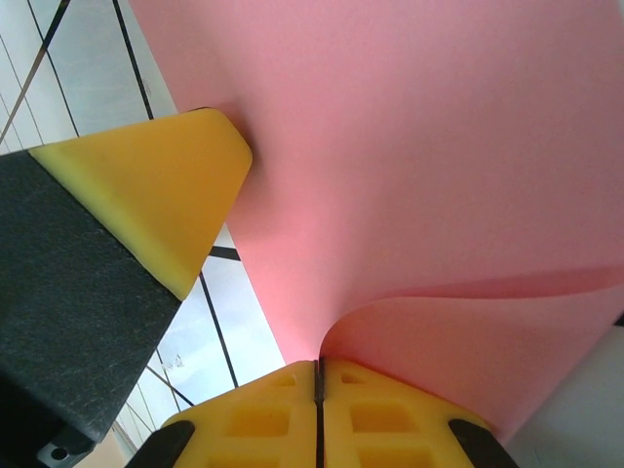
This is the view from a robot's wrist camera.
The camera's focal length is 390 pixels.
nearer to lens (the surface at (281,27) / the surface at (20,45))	the surface at (281,27)
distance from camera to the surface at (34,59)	213 millimetres
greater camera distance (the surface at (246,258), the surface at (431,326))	the surface at (246,258)
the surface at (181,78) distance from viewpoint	107 millimetres
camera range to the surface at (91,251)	66 millimetres
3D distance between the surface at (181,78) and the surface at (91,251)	62 millimetres
